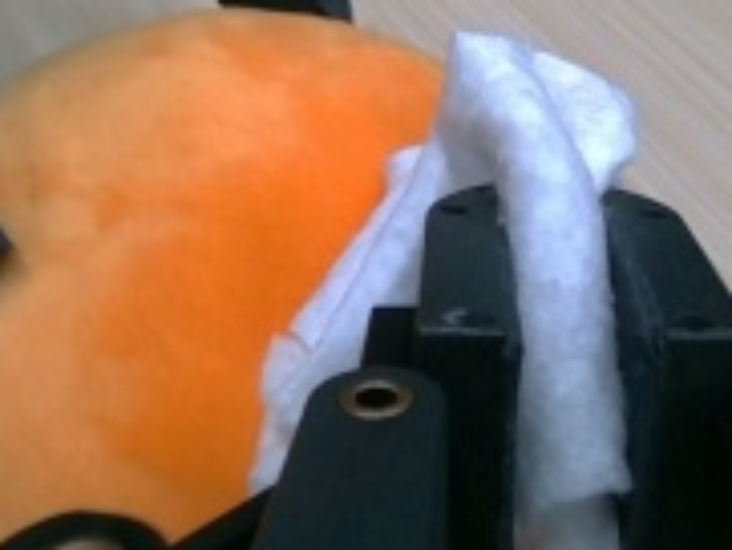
> dist the spot at pixel (159, 434) to the folded white wipe seen at (539, 139)? Give it in centimeters.
5.1 centimetres
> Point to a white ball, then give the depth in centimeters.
white ball not found
> At which pixel can you see a ball, and how far away, in centimeters?
(147, 212), 12.5 centimetres
> Okay, the spot at pixel (277, 196) versus the spot at pixel (576, 309): which one's closer to the camera?
the spot at pixel (576, 309)
